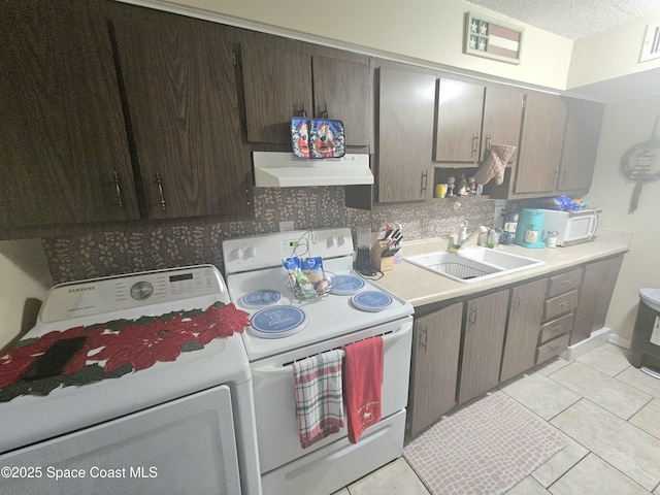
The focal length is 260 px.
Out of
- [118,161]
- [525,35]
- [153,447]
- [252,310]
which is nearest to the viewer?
[153,447]

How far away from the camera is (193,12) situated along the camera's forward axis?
3.35 feet

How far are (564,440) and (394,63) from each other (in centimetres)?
234

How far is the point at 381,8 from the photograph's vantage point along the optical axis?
4.47 feet

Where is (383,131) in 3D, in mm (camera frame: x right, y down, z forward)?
(284, -621, 1416)

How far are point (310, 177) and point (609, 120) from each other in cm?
286

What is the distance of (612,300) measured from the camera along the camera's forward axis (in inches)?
95.2

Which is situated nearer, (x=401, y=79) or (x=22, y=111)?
(x=22, y=111)

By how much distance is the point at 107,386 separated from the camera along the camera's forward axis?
71 cm

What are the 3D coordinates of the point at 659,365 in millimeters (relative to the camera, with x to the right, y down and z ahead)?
(2519, 903, 2023)

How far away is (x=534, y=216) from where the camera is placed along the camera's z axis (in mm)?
2191

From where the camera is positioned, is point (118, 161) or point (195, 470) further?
point (118, 161)

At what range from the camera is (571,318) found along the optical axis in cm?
209

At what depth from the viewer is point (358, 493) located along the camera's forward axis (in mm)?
1312

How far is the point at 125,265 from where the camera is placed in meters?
1.29

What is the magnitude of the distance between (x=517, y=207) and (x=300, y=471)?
270 cm

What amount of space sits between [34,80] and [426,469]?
90.6 inches

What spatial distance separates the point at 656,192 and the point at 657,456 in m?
1.89

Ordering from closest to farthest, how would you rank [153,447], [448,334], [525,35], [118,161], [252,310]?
[153,447]
[118,161]
[252,310]
[448,334]
[525,35]

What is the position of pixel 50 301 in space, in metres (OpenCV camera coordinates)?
(-1.10, 0.21, 1.04)

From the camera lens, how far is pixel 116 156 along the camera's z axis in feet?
3.13

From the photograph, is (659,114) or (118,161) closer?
(118,161)

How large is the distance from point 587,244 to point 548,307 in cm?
91
